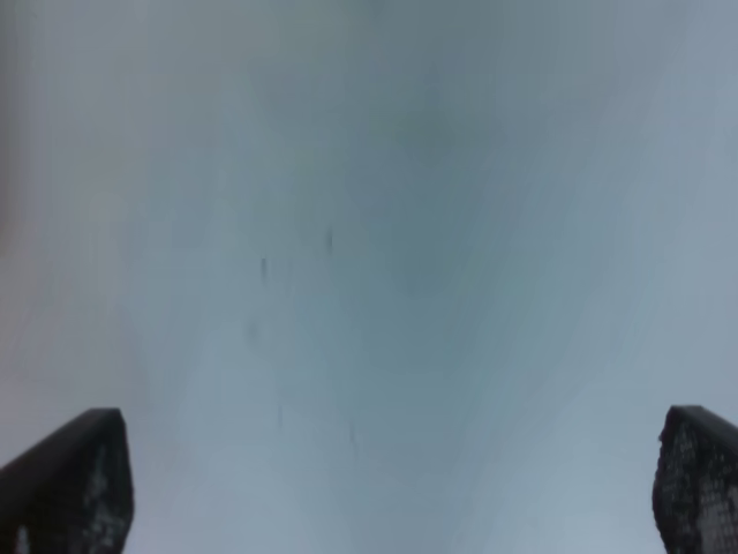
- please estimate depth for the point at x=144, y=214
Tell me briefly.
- About 326 mm from the camera.
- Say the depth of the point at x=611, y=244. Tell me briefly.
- Roughly 310 mm from the viewpoint.
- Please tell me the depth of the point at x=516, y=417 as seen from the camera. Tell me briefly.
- Somewhere near 324 mm.
